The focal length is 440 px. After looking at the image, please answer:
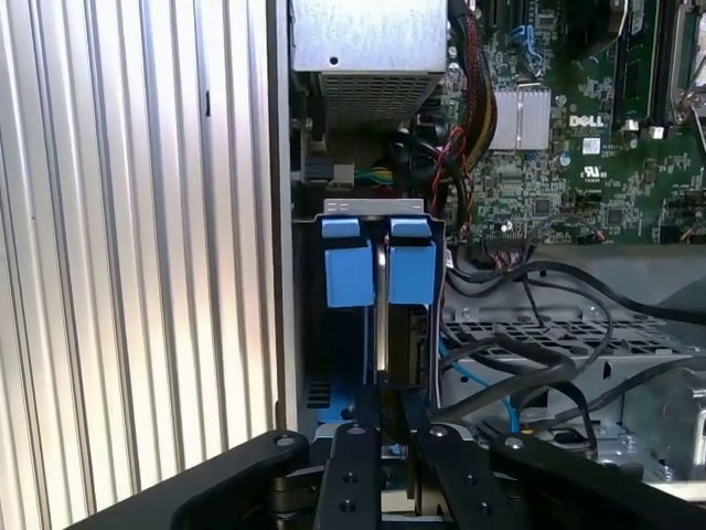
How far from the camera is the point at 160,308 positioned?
0.35m

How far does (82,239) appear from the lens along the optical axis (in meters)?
0.34

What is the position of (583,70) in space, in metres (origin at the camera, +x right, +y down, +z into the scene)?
(0.169, -0.147, 0.316)

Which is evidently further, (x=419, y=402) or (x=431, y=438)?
(x=419, y=402)

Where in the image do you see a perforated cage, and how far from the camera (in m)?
(551,326), 0.331 m

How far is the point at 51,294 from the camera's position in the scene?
341mm

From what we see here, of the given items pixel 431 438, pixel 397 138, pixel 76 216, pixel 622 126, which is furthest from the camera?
pixel 76 216

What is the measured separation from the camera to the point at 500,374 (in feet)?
0.86

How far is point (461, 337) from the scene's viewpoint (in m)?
0.31

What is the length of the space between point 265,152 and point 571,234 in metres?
0.24

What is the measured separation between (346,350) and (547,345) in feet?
0.45

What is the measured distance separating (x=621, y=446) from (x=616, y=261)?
0.16 metres

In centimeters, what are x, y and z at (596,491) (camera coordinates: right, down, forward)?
(4.6, 4.1, 8.1)

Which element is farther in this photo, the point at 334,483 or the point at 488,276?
the point at 488,276

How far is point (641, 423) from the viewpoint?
0.25 meters

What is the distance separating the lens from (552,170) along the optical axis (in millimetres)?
326

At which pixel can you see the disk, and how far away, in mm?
(382, 299), 202 mm

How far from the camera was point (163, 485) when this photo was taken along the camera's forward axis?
0.284ft

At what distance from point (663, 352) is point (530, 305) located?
9.8 centimetres
